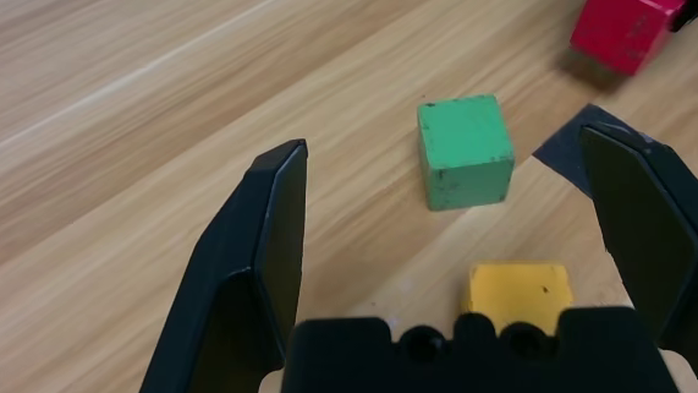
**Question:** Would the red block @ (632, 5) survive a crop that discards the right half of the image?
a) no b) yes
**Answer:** a

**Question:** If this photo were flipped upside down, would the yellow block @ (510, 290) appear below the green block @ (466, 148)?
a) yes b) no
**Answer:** b

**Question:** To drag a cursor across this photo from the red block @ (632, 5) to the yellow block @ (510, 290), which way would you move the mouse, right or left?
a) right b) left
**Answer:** b

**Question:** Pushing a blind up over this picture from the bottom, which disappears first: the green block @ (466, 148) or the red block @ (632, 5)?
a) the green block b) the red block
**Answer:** a

